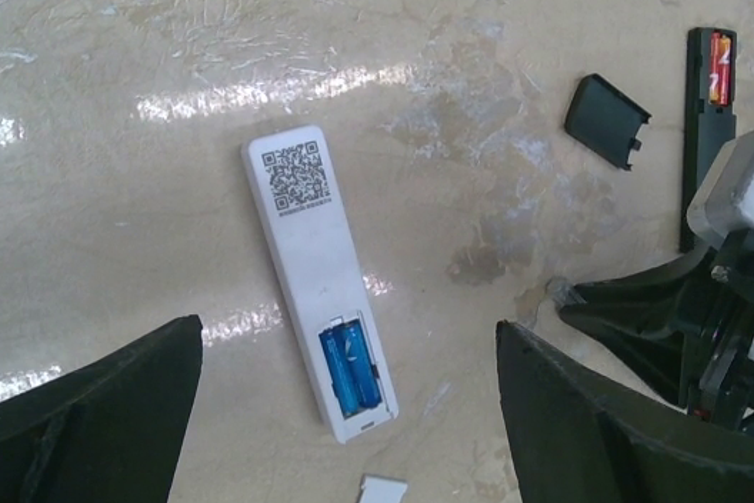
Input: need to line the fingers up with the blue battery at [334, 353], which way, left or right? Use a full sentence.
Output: From the hand's current position, the blue battery at [334, 353] is to the left.
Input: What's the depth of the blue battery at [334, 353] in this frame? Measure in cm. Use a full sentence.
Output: By my estimate, the blue battery at [334, 353] is 25.9cm from the camera.
